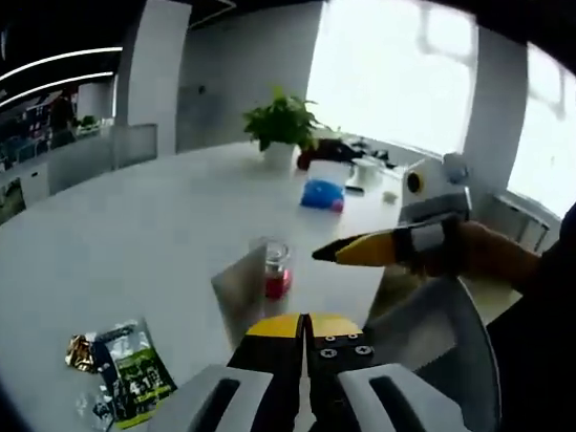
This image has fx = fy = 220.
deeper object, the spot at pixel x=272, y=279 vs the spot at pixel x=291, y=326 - the spot at pixel x=272, y=279
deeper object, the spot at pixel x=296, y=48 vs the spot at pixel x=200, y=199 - the spot at pixel x=296, y=48
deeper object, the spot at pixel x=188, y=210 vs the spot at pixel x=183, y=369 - the spot at pixel x=188, y=210
